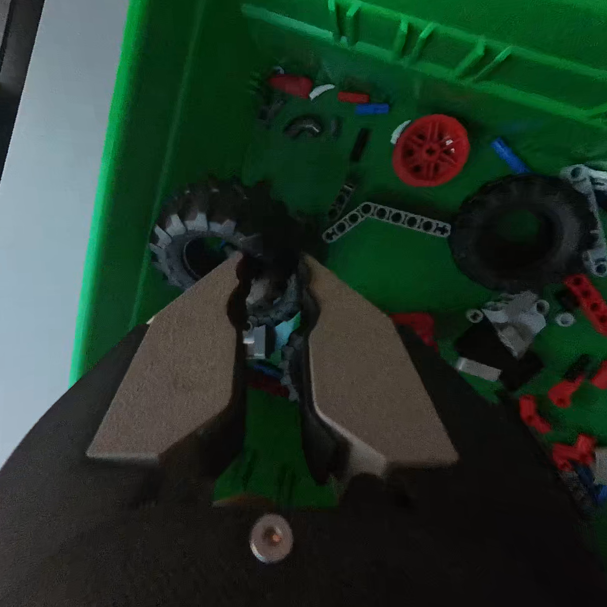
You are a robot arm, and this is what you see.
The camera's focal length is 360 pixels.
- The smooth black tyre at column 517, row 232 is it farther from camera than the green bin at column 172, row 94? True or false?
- true
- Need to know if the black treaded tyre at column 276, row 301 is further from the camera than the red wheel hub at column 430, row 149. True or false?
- false
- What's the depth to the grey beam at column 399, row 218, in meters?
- Approximately 0.192 m.
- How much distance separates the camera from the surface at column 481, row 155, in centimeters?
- 18.0 cm.
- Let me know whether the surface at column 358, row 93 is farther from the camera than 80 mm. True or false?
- true
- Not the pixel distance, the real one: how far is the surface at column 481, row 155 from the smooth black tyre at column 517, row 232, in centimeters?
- Looks like 4.3 cm.
